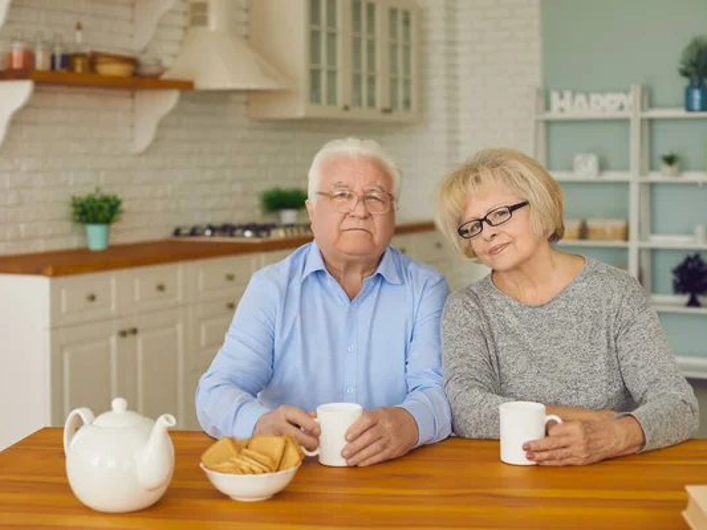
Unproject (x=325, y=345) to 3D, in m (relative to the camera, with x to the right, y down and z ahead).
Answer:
(-0.06, 0.18, 2.48)

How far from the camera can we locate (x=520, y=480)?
1.84 metres

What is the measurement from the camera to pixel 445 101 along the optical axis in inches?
307

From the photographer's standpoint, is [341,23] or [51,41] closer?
[51,41]

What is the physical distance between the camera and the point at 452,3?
307 inches

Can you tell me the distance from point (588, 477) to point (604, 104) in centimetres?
565

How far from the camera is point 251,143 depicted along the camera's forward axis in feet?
22.1

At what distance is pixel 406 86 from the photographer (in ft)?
24.9

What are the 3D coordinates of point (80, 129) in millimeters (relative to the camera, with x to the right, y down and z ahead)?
(-1333, -663, 5366)

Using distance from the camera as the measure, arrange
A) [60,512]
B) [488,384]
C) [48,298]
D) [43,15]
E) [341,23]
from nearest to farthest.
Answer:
[60,512] → [488,384] → [48,298] → [43,15] → [341,23]

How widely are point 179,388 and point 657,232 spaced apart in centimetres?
362

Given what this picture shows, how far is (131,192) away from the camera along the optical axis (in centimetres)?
573

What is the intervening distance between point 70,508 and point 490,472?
0.70 meters

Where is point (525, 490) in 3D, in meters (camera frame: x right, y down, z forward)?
(0.28, 0.37, 1.79)

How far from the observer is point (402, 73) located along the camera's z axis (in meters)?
7.50

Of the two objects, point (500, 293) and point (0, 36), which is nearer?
point (500, 293)

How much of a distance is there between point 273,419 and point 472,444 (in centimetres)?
39

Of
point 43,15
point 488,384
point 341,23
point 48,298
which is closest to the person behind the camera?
point 488,384

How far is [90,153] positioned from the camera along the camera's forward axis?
5.44m

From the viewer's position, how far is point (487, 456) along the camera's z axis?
2.02 metres

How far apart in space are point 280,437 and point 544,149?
588cm

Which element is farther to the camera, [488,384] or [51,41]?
[51,41]

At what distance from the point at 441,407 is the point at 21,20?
3.49 meters
